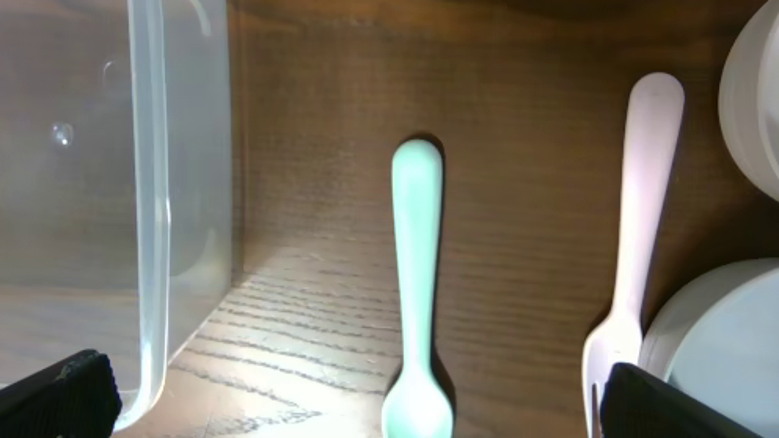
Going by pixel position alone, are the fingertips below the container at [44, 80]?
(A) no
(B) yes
B
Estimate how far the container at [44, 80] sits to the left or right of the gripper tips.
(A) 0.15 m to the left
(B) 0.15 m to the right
A
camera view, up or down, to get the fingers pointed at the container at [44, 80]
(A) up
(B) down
A
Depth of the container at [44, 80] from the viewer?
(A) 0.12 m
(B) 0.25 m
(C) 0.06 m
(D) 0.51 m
B
